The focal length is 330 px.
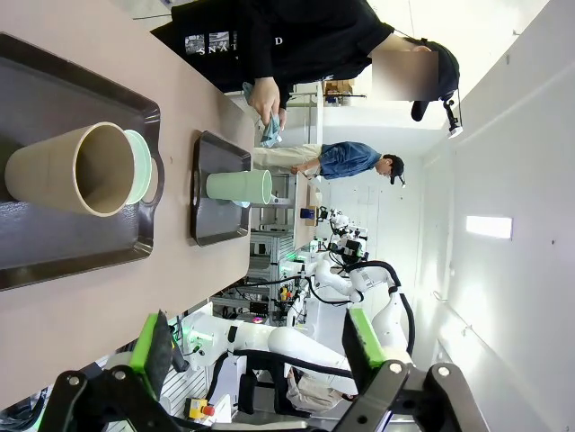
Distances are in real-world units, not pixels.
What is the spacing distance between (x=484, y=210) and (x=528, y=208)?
2.600 feet

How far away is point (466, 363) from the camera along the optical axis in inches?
106.87

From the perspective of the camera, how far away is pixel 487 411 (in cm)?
207.3

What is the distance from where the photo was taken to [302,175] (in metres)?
2.648

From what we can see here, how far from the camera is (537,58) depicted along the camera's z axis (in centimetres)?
168.4

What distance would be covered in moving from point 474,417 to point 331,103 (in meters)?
4.683

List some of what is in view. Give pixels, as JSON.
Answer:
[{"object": "tan tumbler", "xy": [76, 167]}]

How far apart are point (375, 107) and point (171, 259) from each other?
419.4 centimetres

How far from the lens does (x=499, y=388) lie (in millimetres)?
1994

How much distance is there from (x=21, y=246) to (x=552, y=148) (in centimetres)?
266.0

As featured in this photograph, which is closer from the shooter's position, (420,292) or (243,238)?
(243,238)

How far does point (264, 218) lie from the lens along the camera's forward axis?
470.3cm

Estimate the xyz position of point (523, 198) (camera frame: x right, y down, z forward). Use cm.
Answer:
(193.4, -19.6, 209.8)

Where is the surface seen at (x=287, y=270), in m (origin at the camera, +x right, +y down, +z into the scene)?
(0.050, 0.387, 2.653)

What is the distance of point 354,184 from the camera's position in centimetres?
507.8

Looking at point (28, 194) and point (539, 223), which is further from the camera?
point (539, 223)

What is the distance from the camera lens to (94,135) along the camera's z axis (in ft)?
0.926
